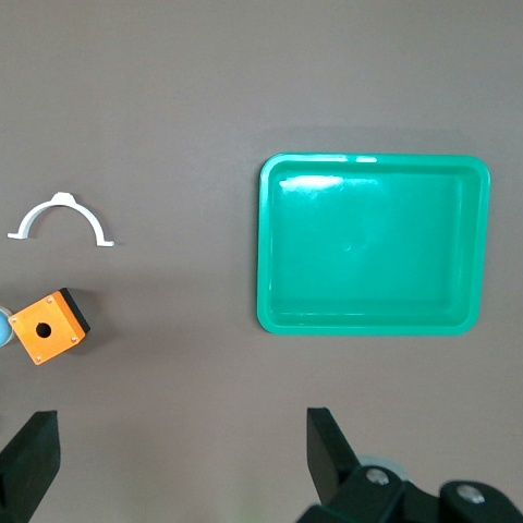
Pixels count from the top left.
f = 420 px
**Question:** What's the actual width across the green tray in meters? Tell me briefly.
**Answer:** About 0.326m across.

